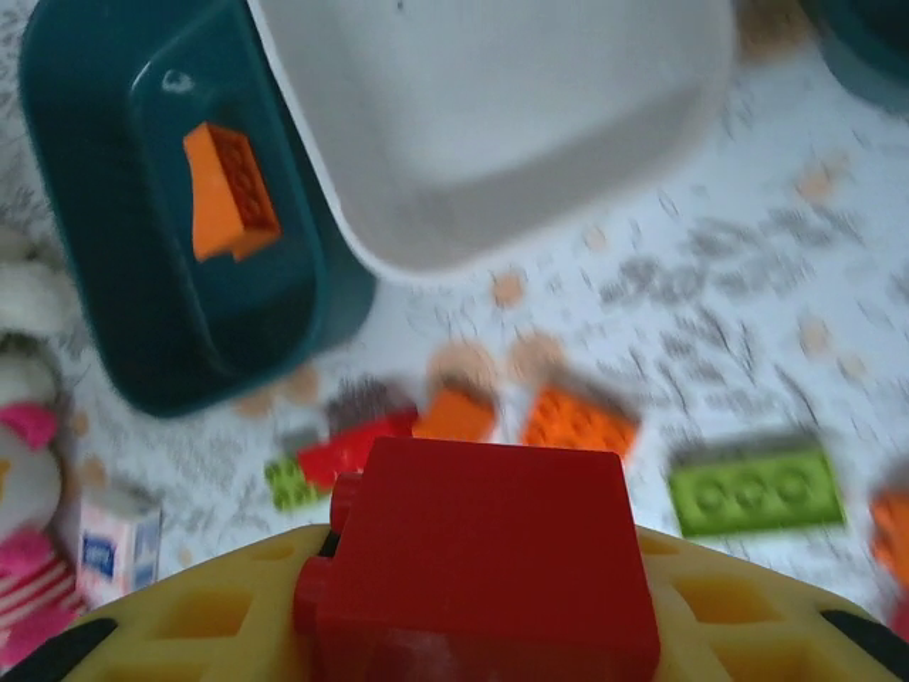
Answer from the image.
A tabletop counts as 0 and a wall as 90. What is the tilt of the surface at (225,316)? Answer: 0°
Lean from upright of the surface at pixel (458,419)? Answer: 44°
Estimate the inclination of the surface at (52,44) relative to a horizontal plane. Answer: 71°
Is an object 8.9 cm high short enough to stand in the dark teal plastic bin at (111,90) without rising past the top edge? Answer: nope
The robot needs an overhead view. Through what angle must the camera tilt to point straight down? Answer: 24°
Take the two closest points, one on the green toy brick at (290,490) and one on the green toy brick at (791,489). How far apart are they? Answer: 18.4 cm
